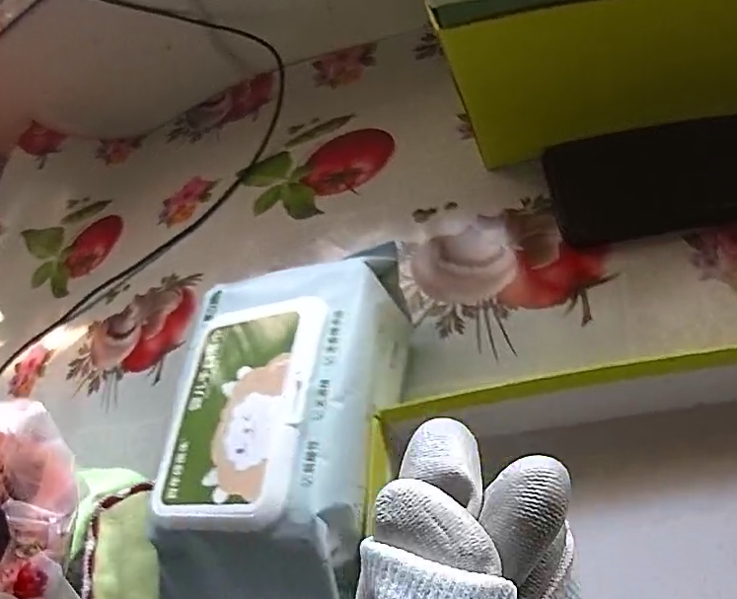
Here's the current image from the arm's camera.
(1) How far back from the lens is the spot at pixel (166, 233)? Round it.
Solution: Around 45 centimetres
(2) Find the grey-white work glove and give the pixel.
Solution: (470, 583)
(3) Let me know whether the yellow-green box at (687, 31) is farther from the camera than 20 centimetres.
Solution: Yes
